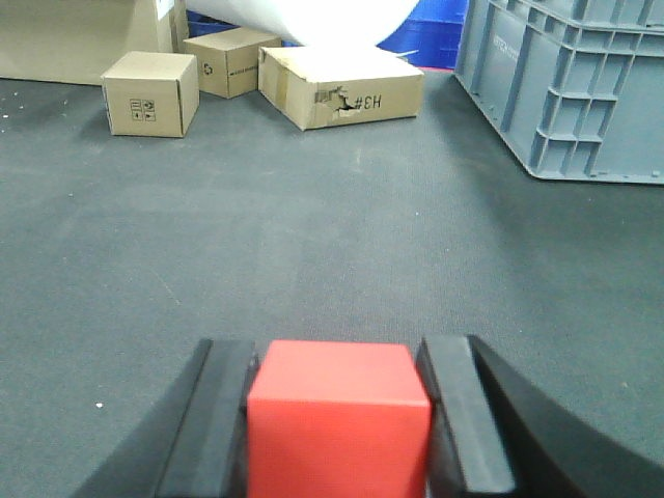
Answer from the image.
Prompt: Which one is more distant from the lens: point (182, 323) or point (295, 203)?
Response: point (295, 203)

Prompt: What is the depth value of point (228, 234) (centimeters)?
Response: 60.2

Prompt: Determine the additional camera distance of point (63, 22) over point (140, 211). Report lengths in centimeters.
Response: 30.6

Prompt: Range to point (165, 321) (centimeters)?
Response: 47.7

Prompt: Estimate the camera's range to point (72, 90). Report lengths in centimeters.
Response: 97.5

Prompt: I need the actual distance from point (295, 203) to point (140, 211), not the on-screen one. Report lengths in centimeters.
Response: 19.2

Prompt: Could you tell me how far apart point (165, 321) and point (63, 22) really are (centimeters)?
Response: 73.8

